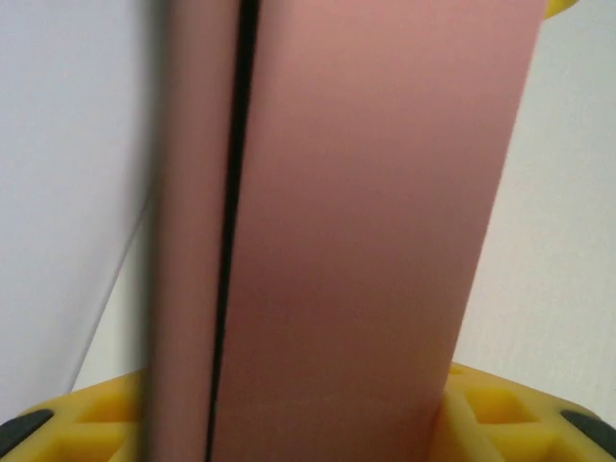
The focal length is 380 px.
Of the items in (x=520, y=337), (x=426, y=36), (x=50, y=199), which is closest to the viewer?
(x=426, y=36)

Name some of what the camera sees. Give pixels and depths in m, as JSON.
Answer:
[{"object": "box", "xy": [366, 211], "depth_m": 0.059}]

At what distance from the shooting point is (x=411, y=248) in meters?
0.060

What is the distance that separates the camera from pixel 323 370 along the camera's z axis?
0.063 m

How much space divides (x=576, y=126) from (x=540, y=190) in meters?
0.040

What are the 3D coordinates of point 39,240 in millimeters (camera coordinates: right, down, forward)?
(-299, 10, 423)

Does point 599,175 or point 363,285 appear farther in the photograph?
point 599,175

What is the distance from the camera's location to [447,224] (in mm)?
60

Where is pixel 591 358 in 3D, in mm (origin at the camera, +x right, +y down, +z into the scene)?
(130, 58, 169)

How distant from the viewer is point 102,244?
0.474m

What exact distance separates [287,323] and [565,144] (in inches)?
8.50

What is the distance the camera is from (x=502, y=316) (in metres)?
0.198

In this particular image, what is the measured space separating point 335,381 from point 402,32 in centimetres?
5.5

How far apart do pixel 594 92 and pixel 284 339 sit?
0.237m

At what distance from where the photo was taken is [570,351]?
175 mm

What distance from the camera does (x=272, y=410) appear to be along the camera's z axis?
0.064m

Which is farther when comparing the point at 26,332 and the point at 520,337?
the point at 26,332

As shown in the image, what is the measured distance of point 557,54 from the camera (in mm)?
224
